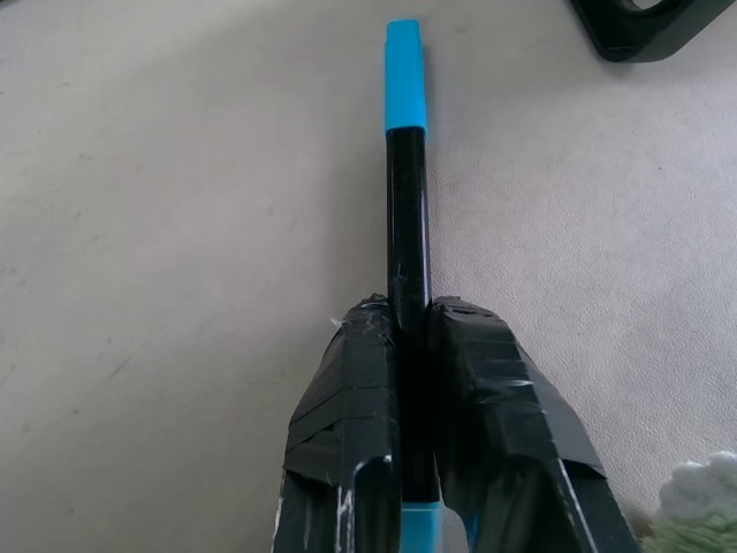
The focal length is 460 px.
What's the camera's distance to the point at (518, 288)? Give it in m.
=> Estimated at 0.103 m.
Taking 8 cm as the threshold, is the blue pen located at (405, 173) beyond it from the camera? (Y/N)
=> Y
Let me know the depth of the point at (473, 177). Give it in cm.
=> Maybe 11.1 cm.
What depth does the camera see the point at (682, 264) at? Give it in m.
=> 0.103 m, roughly.
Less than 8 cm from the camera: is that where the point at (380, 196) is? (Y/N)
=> N
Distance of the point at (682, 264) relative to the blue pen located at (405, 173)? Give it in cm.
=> My estimate is 6.7 cm.
